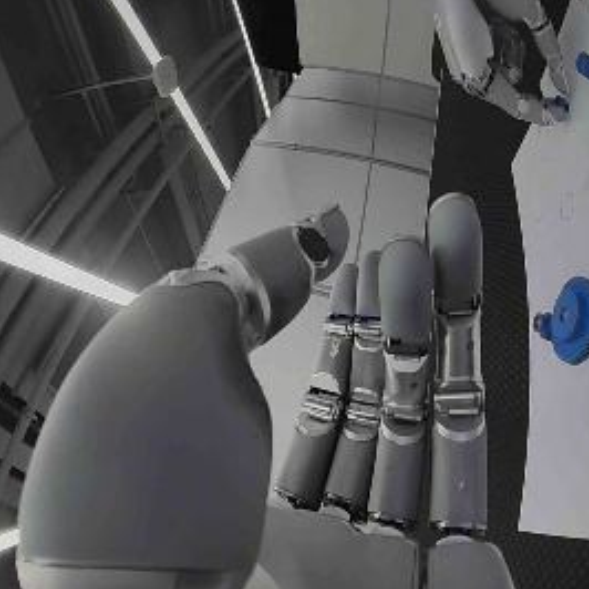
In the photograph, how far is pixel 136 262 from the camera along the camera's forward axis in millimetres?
2715

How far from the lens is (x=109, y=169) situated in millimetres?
2035

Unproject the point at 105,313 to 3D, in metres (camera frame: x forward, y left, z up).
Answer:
(2.435, 1.740, -0.108)

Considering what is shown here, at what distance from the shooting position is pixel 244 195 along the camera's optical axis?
1880 millimetres

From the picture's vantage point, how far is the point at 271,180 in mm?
1920

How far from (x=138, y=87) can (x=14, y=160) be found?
4.316 feet

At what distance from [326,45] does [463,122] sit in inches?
67.94

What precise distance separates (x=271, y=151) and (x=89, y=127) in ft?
5.539

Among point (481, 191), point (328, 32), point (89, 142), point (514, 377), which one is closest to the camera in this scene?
point (514, 377)

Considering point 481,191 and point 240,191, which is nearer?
point 481,191

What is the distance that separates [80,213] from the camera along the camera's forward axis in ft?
6.215

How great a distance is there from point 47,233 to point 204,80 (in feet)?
7.243

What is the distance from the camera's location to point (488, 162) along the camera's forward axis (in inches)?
19.55

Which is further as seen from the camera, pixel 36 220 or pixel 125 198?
pixel 125 198

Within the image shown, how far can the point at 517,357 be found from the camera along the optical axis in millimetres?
311

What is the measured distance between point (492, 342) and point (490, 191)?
0.228m

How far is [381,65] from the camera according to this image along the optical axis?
1962 mm

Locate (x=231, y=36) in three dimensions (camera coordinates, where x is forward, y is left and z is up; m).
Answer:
(3.367, 0.738, 2.693)

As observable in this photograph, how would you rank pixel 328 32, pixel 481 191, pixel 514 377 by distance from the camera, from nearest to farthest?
pixel 514 377
pixel 481 191
pixel 328 32

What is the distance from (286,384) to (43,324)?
6.739ft

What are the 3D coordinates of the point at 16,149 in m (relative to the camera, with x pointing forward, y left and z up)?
(1.541, 1.994, 0.932)

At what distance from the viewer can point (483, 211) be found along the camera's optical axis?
50.1 cm
